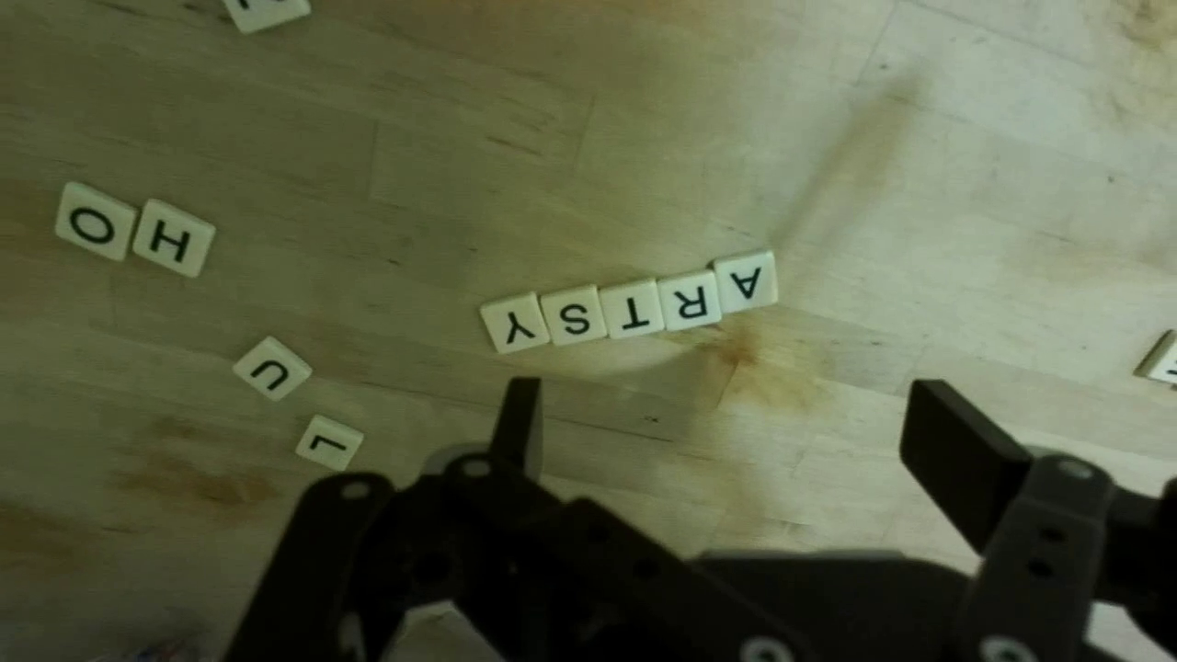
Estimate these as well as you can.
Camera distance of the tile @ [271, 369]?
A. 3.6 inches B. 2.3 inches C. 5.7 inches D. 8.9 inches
D
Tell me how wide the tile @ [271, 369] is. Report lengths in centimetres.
1.8 centimetres
